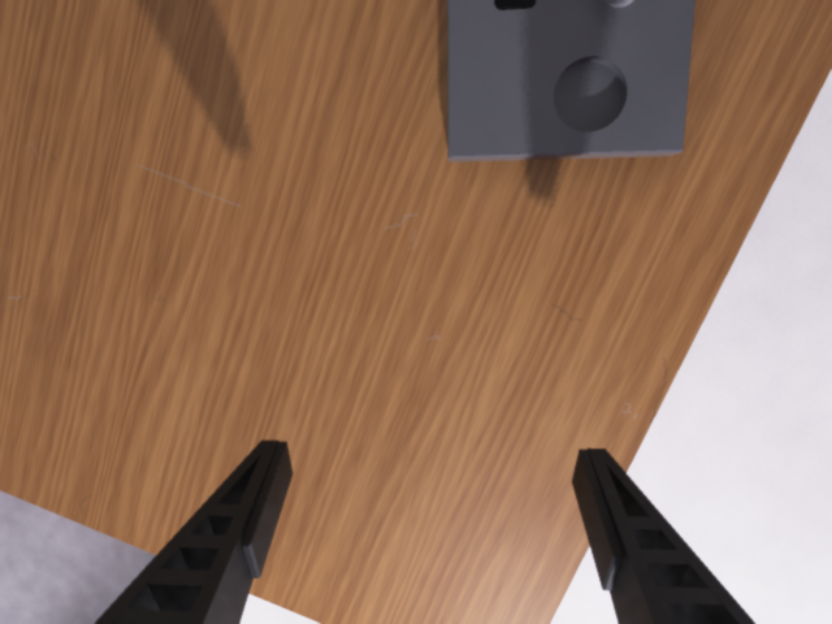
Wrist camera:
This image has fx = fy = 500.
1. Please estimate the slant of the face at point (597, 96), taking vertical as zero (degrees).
roughly 90 deg
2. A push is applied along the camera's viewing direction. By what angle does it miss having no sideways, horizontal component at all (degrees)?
roughly 13 deg
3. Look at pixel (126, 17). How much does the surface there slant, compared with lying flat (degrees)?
roughly 0 deg
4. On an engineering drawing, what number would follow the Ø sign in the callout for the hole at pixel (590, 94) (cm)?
roughly 2 cm
